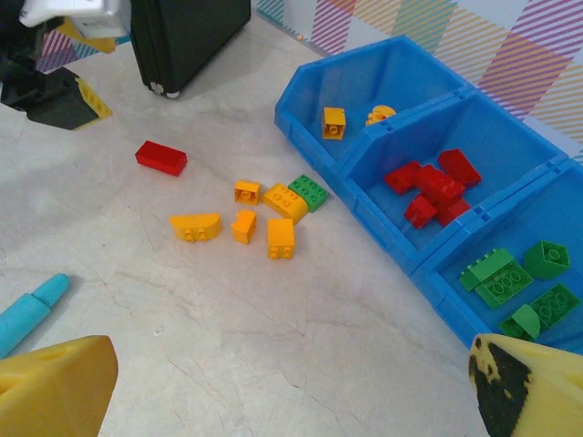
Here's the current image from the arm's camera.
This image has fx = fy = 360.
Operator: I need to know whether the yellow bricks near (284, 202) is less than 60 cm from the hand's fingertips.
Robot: yep
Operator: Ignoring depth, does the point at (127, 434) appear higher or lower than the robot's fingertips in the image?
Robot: lower
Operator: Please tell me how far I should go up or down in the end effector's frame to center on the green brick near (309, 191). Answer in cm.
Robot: 11.1 cm down
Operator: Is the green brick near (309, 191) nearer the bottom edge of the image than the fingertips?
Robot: nope
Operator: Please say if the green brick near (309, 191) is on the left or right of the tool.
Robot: right
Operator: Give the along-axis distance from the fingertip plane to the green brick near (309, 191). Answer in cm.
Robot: 39.3 cm
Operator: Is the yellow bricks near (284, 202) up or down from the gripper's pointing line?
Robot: down
